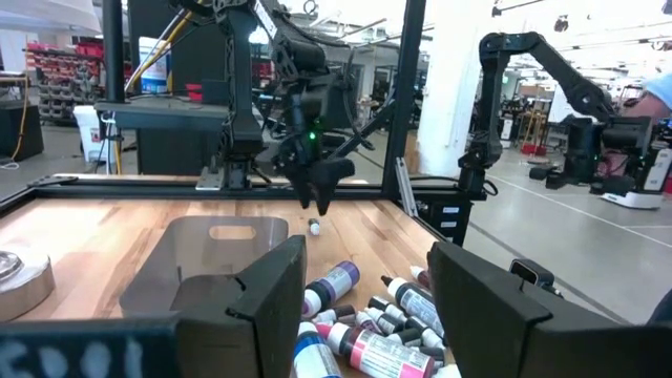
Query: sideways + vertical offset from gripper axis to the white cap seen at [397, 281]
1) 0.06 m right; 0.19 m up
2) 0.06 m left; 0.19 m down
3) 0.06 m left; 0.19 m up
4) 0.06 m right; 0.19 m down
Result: 4)
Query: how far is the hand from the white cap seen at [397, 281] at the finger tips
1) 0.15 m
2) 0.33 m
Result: 2)
